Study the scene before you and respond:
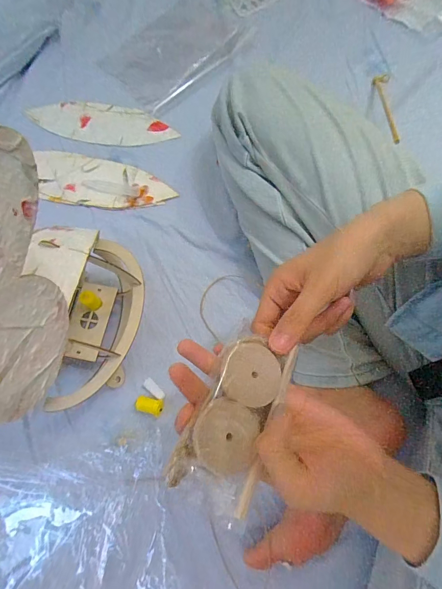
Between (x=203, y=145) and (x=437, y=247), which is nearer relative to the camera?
(x=437, y=247)

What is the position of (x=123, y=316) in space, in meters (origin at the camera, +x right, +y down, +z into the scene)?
(-0.130, 0.030, 0.450)

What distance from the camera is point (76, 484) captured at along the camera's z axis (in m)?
0.409

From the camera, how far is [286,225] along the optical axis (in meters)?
0.407

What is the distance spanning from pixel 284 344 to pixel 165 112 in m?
0.505

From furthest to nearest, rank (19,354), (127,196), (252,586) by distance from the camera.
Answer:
(127,196), (252,586), (19,354)

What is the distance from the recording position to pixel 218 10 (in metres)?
0.632

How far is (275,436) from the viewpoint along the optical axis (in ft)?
0.750

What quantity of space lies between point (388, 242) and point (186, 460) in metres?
0.223

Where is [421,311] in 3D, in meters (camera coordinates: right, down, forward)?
(0.212, 0.018, 0.355)

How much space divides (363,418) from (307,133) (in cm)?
33.1

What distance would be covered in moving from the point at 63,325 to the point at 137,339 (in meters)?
0.164

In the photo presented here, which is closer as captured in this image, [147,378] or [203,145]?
[147,378]

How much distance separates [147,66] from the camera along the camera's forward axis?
63.1cm

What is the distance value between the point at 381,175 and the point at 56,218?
45.8cm

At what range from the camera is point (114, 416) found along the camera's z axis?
0.430 metres

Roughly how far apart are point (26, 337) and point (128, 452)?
0.756 ft

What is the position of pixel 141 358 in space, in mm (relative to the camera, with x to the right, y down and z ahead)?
(-107, 86, 450)

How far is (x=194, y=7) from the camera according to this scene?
61.4 cm

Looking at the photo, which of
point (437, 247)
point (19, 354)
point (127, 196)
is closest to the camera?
point (19, 354)

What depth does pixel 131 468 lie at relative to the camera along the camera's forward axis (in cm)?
40.7

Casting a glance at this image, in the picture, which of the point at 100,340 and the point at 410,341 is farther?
the point at 100,340

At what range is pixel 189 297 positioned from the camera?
0.471 meters
